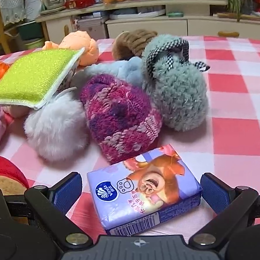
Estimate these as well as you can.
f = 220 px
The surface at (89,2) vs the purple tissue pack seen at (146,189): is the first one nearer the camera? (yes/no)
no

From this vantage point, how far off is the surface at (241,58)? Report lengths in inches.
Looks like 12.2 in.

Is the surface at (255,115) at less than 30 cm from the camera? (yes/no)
yes

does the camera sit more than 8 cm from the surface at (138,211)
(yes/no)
yes

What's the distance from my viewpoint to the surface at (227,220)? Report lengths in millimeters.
The depth is 63 mm.

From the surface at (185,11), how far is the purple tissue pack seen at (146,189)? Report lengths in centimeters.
Somewhere around 136.4 cm.

